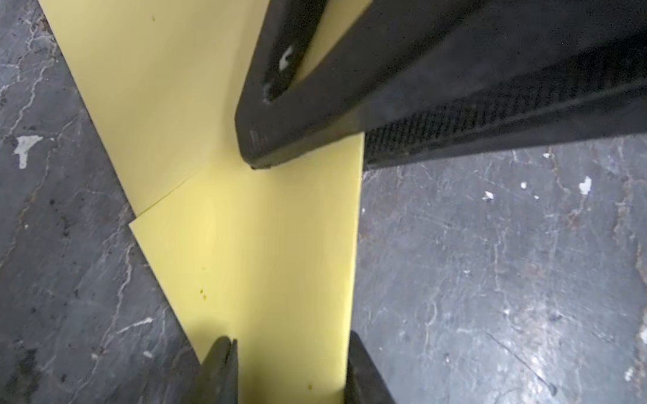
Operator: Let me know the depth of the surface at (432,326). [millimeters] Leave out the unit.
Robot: 117
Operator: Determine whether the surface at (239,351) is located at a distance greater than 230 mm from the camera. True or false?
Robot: False
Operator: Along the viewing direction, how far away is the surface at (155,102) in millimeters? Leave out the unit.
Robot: 115
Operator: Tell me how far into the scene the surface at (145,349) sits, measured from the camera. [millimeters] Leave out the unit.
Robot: 106
